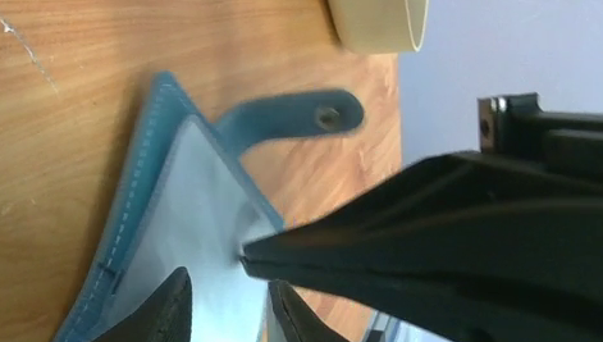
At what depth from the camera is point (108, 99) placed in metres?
0.14

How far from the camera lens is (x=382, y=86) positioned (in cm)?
46.0

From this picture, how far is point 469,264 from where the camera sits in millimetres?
146

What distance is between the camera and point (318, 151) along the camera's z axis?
0.31m

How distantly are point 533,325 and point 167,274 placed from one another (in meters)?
0.10

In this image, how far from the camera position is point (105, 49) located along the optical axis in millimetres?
140

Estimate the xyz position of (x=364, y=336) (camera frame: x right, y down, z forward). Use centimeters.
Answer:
(4.6, 12.3, 41.1)

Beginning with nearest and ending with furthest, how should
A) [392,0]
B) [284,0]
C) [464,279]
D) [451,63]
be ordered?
1. [464,279]
2. [284,0]
3. [392,0]
4. [451,63]

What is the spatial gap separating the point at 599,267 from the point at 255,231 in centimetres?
11.4

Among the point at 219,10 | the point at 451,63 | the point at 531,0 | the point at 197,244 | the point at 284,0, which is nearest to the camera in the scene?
the point at 197,244

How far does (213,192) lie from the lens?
0.584 ft

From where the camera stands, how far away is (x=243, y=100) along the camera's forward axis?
21.9 cm

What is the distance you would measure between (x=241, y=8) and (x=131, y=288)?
12.2 centimetres

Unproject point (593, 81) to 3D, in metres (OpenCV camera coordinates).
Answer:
(0.260, -0.079, 0.542)

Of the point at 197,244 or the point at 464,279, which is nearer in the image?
the point at 464,279

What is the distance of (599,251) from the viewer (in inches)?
4.70

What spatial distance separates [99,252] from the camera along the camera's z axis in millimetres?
134

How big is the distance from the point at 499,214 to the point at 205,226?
0.09 metres

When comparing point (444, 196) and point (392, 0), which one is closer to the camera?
point (444, 196)

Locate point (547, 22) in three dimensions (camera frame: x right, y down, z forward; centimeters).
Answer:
(21.7, -13.1, 53.8)

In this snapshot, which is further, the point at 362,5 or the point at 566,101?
the point at 566,101

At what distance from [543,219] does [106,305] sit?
10.4cm
